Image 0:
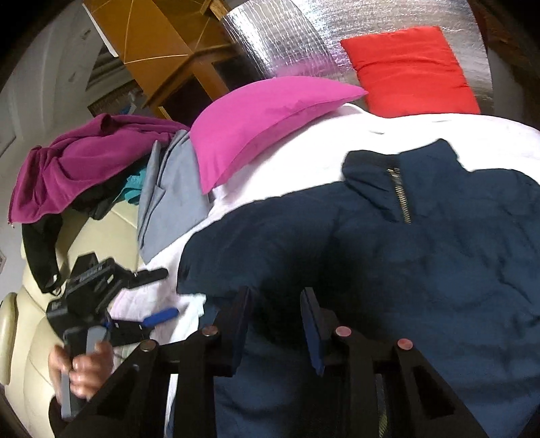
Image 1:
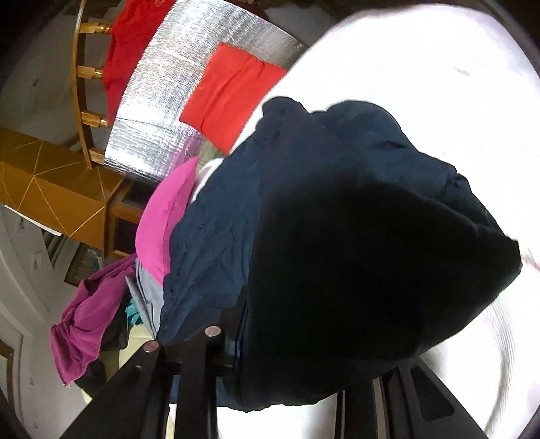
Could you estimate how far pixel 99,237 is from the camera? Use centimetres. 87.8 cm
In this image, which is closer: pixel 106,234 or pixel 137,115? Pixel 137,115
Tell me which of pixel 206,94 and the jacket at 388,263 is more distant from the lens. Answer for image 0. Pixel 206,94
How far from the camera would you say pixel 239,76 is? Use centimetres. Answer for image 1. 58.4 cm
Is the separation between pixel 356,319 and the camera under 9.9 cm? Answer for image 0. No
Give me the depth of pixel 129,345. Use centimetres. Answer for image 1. 63.8 cm
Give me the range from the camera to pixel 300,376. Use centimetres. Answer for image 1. 6.4 cm
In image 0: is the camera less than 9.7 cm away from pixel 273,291 No
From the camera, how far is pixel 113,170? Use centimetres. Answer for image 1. 85.8 cm
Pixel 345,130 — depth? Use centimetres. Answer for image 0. 37.7 cm
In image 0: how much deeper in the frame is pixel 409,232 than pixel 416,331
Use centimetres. 5.6 cm
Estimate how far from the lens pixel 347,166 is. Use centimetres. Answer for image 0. 26.2 cm
